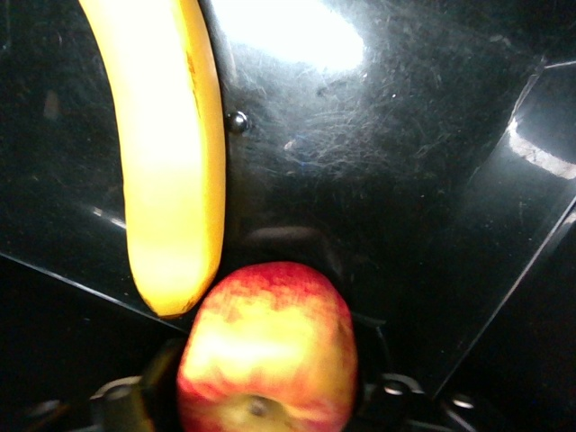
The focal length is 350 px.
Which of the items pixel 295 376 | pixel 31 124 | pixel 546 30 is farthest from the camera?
pixel 31 124

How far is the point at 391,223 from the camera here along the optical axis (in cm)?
16.1

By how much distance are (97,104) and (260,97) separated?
0.239 ft

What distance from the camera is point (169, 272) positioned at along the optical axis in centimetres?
13.9

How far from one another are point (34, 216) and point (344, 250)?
152 mm

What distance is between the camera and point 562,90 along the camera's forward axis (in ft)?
0.462

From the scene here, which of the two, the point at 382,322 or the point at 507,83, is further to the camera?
the point at 382,322

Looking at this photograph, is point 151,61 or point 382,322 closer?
point 151,61

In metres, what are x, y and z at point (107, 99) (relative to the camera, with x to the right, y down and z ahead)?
(-0.080, -0.053, 0.152)

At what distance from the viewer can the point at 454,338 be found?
176 mm

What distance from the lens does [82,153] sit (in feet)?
0.523

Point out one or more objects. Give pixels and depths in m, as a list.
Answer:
- red-and-yellow apple (265,351): 0.111 m

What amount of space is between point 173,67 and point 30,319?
129mm

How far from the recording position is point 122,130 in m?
0.122

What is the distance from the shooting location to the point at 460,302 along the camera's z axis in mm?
170

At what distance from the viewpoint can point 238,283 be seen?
0.440 ft

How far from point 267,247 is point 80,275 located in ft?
0.325

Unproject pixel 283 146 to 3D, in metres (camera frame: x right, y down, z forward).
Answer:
(-0.003, -0.032, 0.152)
